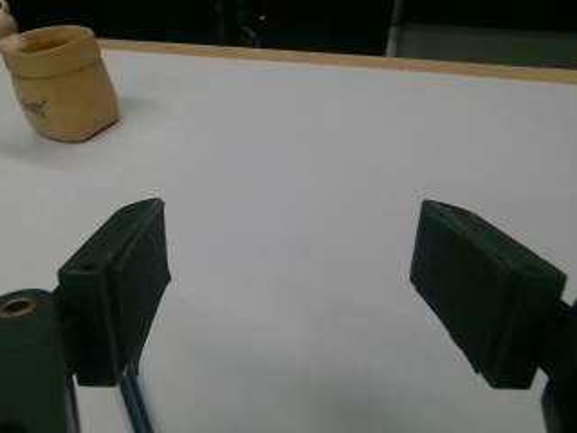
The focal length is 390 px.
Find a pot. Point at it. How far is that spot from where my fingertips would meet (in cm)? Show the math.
Where the fingertips would meet: pixel (289, 239), depth ≈ 11.2 cm
Pot: pixel (60, 85), depth ≈ 30.4 cm
Forward = object depth − fingertip depth = 30.4 − 11.2 = 19.2 cm
Right of the fingertips ≈ -16.4 cm
Down from the fingertips ≈ -10.8 cm
Distance = √(forward² + right² + down²) = √(19.2² + (-16.4)² + (-10.8)²) = 27.5 cm
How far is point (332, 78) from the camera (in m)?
0.39
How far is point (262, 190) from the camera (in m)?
0.26
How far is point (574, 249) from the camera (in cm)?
19.5
